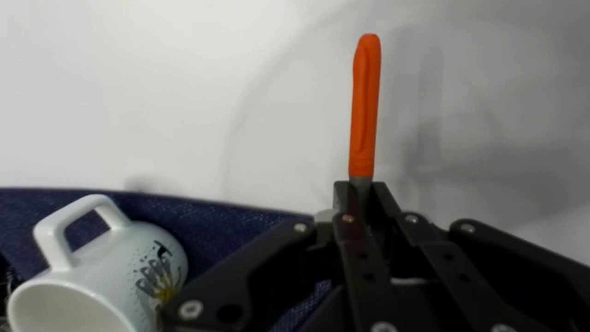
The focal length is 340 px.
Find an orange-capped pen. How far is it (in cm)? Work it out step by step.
Location: (364, 110)
Endpoints: (351, 121), (376, 122)
Apparent size = √((376 - 351)² + (122 - 121)²) = 25 px
Real size ≈ 1.1 cm
Depth = focal length · real size / apparent size = 340 · 1.1 / 25 = 15.0 cm
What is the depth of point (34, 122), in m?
0.260
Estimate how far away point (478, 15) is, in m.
0.189
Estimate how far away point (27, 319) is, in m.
0.220
